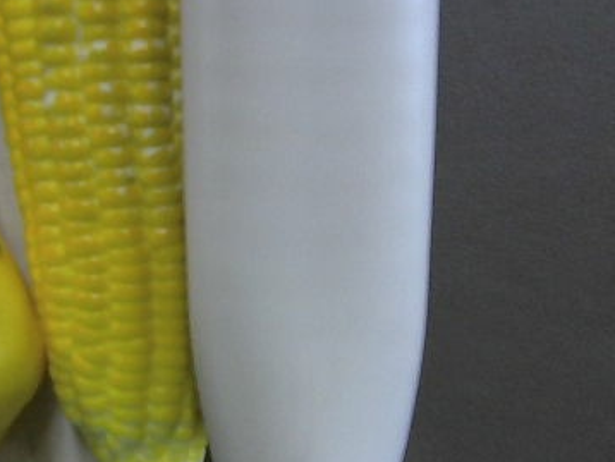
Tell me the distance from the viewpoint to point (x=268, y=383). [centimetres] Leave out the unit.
10.8
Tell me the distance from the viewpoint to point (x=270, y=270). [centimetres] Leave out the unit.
10.5
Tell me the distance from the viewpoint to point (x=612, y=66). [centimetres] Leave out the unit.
18.0
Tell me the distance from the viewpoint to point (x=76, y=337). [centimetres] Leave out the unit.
14.5
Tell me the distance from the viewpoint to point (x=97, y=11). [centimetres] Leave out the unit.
12.7
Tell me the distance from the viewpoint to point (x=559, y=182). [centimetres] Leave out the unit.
18.5
